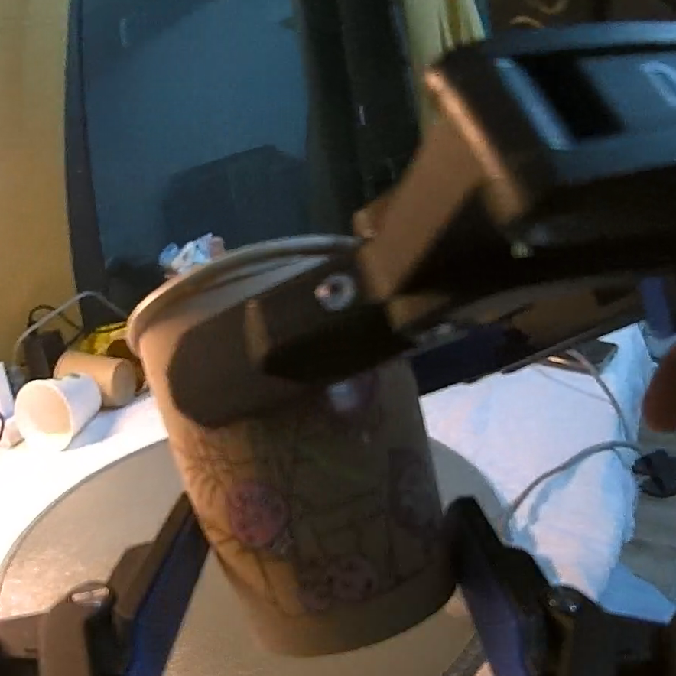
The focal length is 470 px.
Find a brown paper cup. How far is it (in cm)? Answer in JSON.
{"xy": [316, 505], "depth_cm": 8.7}
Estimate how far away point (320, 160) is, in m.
1.155
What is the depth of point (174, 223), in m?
0.761
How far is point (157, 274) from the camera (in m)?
0.740
